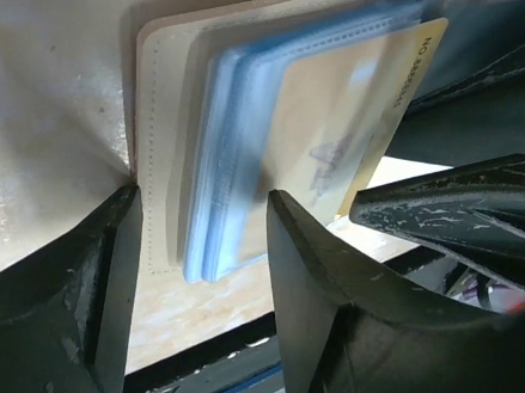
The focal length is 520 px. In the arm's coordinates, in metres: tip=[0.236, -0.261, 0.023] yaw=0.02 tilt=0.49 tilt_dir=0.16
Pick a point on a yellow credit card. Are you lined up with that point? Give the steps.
Yellow credit card: pixel (336, 106)
Where the gripper would land: (201, 203)
Offset right in the picture ≈ 0.039 m
Offset up in the picture ≈ 0.024 m
Picture right, in the arm's axes = (cos(yaw), sin(yaw)) = (cos(0.02), sin(0.02)) = (1.000, 0.020)
Picture up, in the arm's axes = (-sin(yaw), cos(yaw)) = (-0.020, 1.000)
Move = offset right × picture right + offset up × picture up = 0.039 × (1.000, 0.020) + 0.024 × (-0.020, 1.000) = (0.039, 0.025) m
New position = tip + move = (0.236, -0.261) + (0.039, 0.025) = (0.275, -0.236) m
Length of the move = √(0.039² + 0.025²) = 0.046 m
Lined up (within 0.02 m)? 0.046 ≥ 0.02, so no
